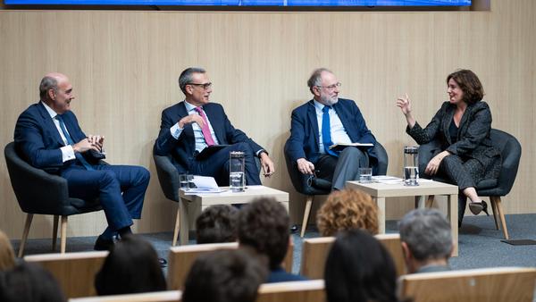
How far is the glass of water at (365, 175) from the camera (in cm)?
997.4
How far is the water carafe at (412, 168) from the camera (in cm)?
974.3
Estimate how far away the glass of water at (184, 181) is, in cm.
917.4
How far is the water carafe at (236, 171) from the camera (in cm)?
922.1
